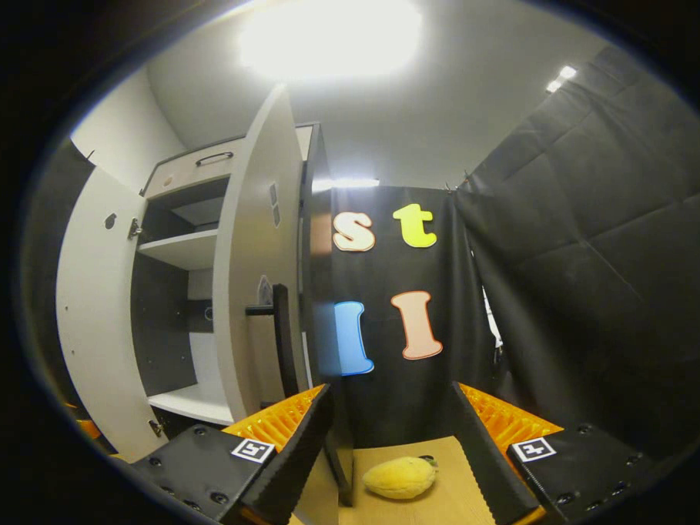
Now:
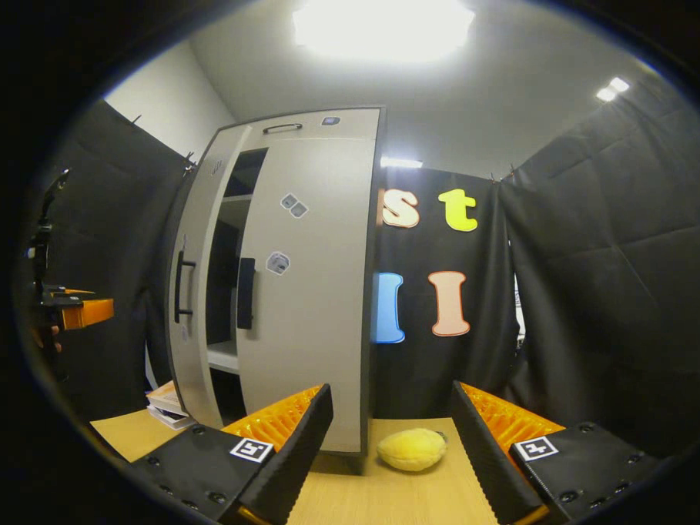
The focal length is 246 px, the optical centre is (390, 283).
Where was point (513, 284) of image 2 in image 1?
[481, 295]
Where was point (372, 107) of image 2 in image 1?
[305, 125]
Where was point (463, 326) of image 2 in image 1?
[436, 346]
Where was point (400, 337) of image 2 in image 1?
[369, 367]
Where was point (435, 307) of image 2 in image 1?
[402, 330]
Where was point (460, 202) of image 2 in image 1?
[416, 217]
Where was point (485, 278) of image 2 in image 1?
[452, 293]
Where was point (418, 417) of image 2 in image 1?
[404, 442]
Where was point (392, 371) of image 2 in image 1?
[366, 402]
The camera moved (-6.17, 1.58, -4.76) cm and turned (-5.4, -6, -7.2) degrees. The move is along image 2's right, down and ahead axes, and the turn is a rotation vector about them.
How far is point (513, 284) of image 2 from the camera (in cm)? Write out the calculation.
In image 1: (481, 295)
Lens distortion: too large to triangulate
Estimated depth ≈ 102.8 cm
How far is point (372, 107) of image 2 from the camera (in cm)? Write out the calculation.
In image 1: (305, 125)
Lens distortion: too large to triangulate
Estimated depth ≈ 49.4 cm
